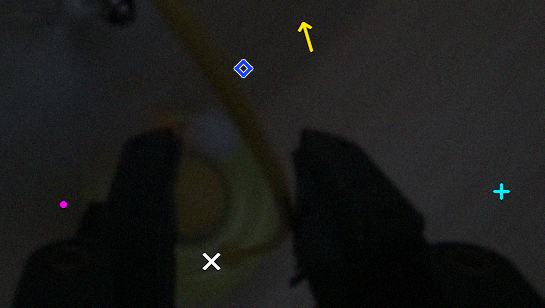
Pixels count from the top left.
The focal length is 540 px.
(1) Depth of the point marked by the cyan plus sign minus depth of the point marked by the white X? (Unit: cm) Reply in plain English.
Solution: The point marked by the cyan plus sign is 10.1 centimetres farther back.
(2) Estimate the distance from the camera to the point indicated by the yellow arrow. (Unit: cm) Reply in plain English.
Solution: That's 31.5 centimetres.
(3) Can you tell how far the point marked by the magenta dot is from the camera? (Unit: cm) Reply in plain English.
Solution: Depth: 26.8 centimetres.
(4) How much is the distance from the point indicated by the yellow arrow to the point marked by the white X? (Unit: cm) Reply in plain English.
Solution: 15.4 centimetres
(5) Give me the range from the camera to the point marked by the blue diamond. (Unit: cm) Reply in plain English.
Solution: Somewhere near 30.2 centimetres.
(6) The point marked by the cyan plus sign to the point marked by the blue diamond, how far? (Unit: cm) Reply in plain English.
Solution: 16.1 centimetres or so.
